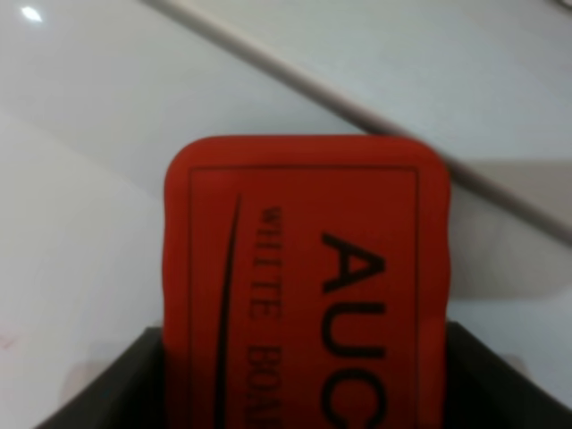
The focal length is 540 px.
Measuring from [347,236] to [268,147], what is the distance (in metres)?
0.02

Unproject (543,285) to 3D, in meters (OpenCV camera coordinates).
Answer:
(0.057, 0.016, 0.123)

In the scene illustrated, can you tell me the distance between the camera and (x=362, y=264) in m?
0.10

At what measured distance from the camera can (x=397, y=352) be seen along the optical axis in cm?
10.3

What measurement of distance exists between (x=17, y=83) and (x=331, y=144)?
7.0cm

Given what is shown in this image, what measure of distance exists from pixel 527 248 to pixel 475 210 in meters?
0.01

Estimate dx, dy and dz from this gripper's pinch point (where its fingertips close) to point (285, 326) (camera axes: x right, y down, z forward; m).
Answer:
(-0.003, -0.009, -0.017)

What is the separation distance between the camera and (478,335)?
0.12m

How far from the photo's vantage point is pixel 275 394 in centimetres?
10.4

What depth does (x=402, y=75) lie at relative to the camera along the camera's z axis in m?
0.12

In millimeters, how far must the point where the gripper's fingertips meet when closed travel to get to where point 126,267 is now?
43

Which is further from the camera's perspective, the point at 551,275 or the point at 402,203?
the point at 551,275

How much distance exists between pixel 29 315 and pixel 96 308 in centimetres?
1.5

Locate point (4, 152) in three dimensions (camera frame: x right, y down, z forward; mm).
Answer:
(-62, -14, 120)

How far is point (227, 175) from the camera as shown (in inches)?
4.05

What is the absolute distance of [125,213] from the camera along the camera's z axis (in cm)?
12.1

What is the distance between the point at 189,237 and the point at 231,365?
1.01 inches

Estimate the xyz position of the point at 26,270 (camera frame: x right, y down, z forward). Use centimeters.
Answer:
(-5.8, 1.2, 12.2)

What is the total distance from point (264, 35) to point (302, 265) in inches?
2.01

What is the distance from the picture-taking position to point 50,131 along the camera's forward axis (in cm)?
11.9

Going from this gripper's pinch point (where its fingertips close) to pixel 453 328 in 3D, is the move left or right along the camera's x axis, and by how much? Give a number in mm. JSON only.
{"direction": "right", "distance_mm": 31}

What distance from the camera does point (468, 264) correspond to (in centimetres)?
12.3
